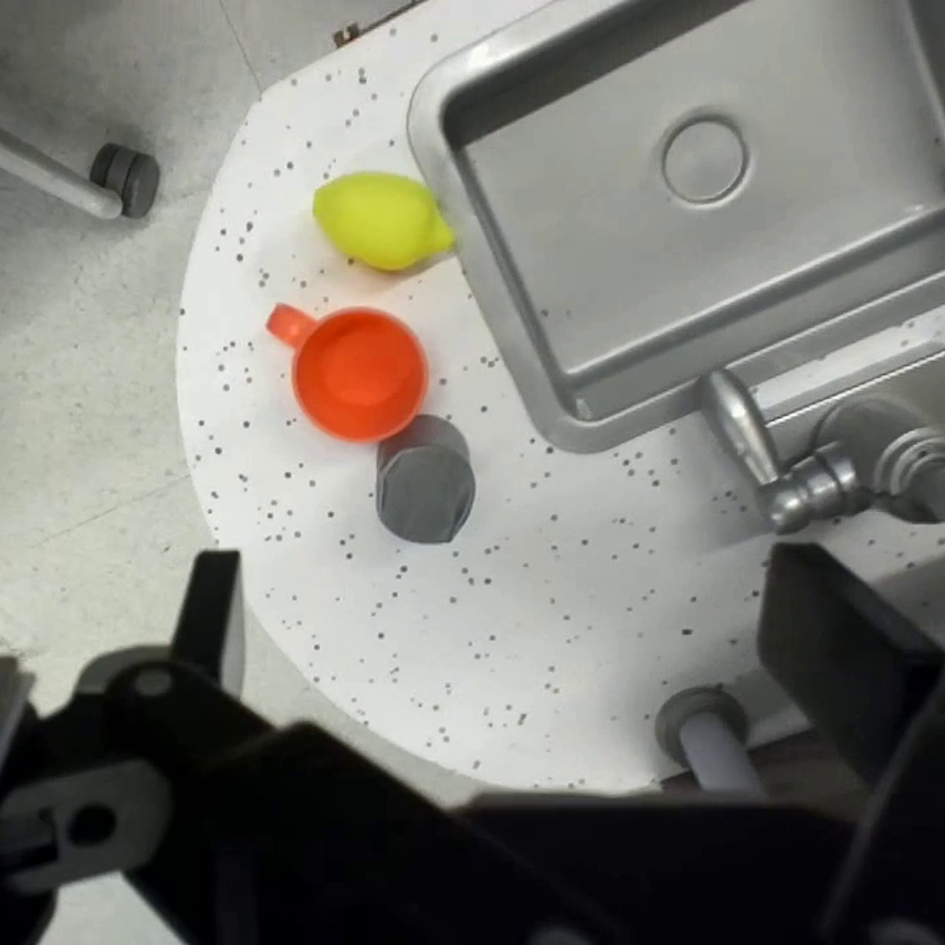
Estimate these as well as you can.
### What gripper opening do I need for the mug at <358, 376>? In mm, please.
approximately 59 mm

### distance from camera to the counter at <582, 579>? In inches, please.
approximately 18.2 in

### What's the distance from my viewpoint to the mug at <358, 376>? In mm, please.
approximately 431 mm

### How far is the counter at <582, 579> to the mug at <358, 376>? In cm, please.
approximately 14.6 cm

